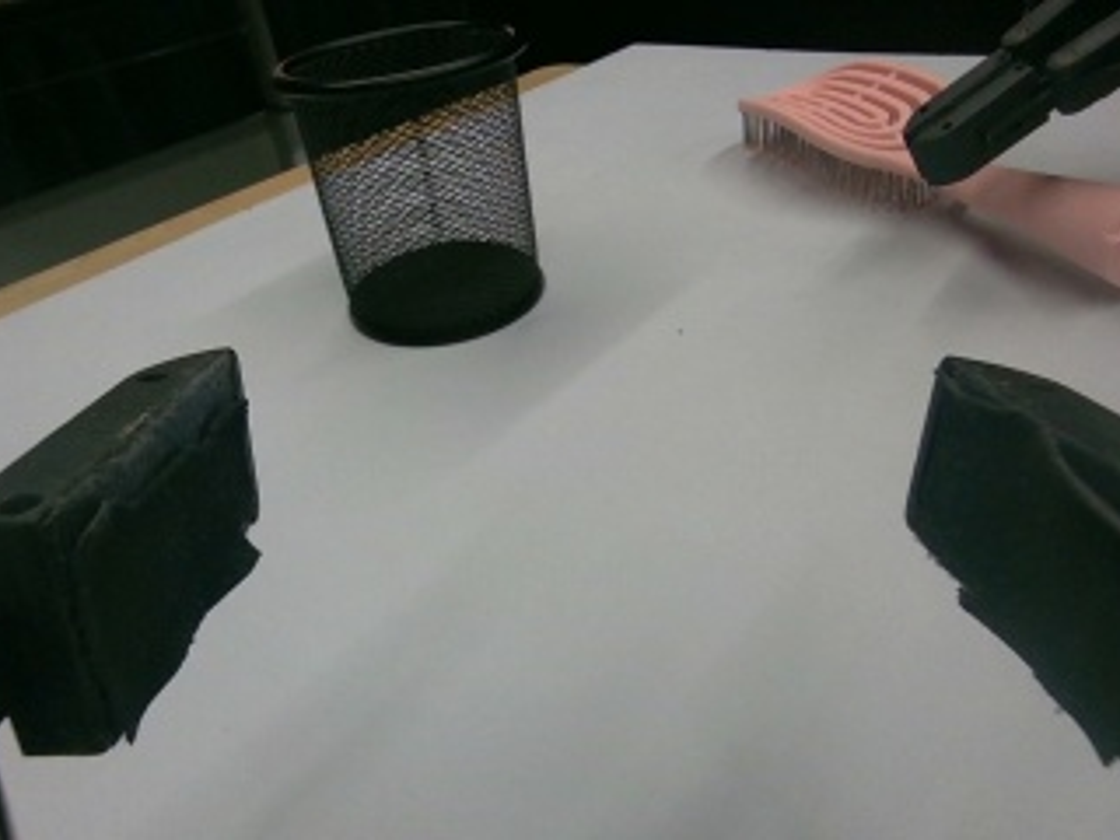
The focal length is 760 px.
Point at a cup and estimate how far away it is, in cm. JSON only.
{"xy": [425, 187], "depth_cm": 26.0}
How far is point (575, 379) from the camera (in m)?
0.27
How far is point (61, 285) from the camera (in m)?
0.44
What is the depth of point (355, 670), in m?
0.18
